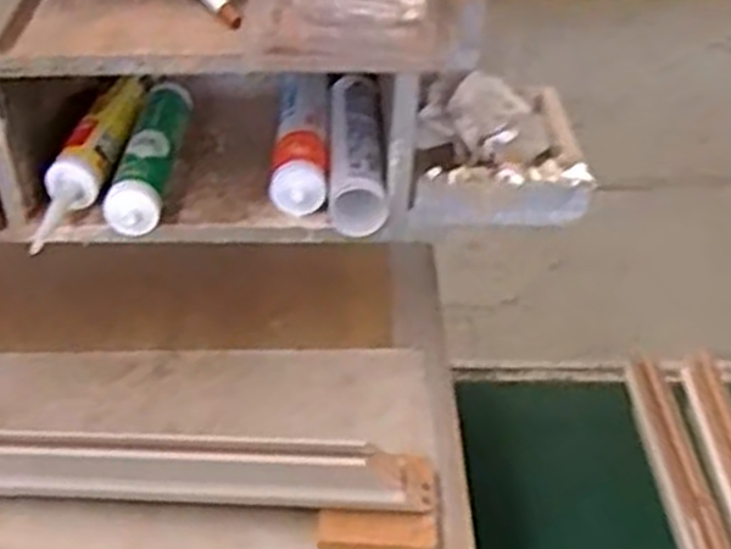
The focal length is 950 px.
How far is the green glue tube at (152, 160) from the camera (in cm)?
91.8
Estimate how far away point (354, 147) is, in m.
0.860
